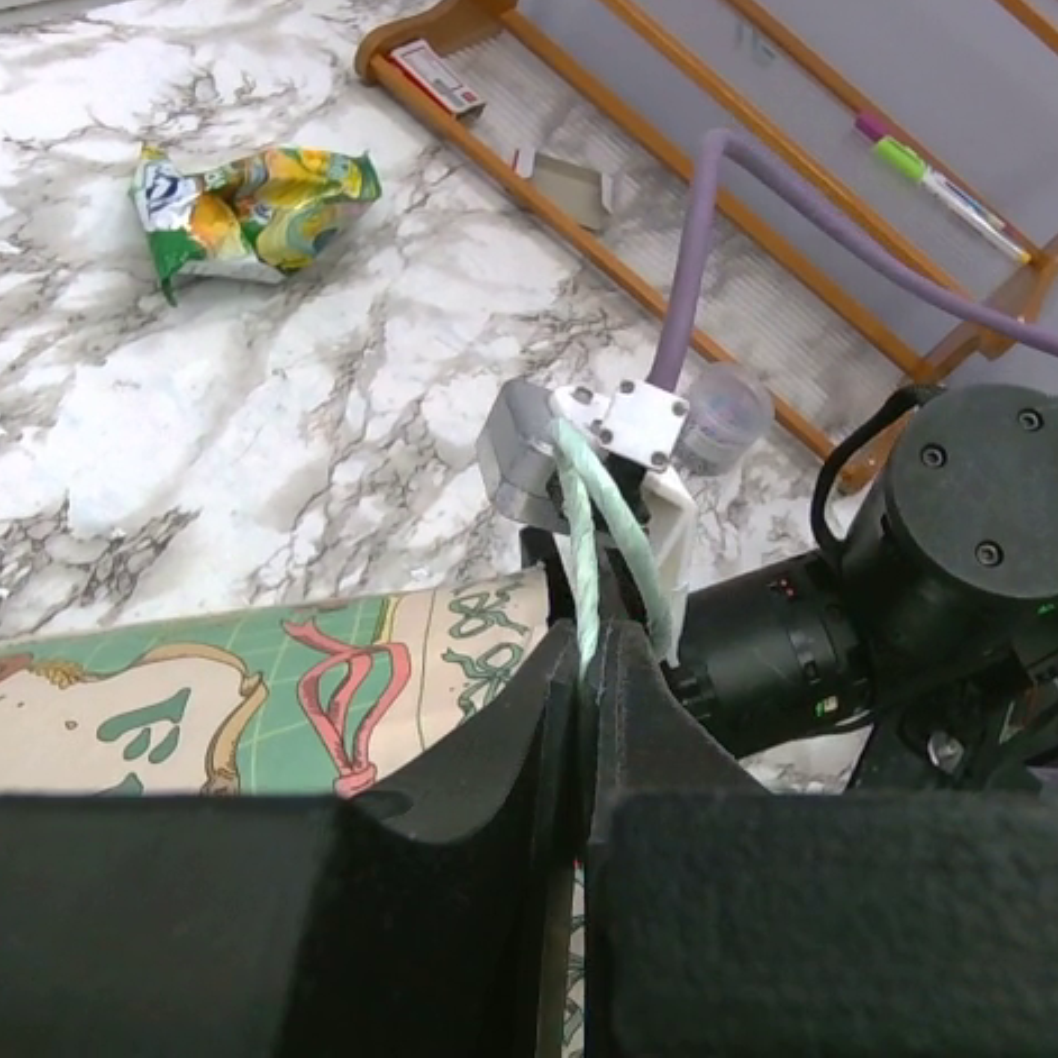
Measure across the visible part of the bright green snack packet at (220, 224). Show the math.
Physical span ≈ 10.5 cm
Edges: (142, 223), (346, 226)
Span in pixels = √((346 − 142)² + (226 − 223)²) = 204 px
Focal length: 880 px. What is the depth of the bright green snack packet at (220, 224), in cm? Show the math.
Distance = focal length × physical span ÷ span in pixels = 880 × 10.5 ÷ 204 = 45.3 cm
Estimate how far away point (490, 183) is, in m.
0.669
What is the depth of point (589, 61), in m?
0.773
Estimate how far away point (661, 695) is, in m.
0.106
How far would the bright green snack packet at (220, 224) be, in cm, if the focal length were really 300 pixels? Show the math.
Distance = focal length × physical span ÷ span in pixels = 300 × 10.5 ÷ 204 = 15.4 cm
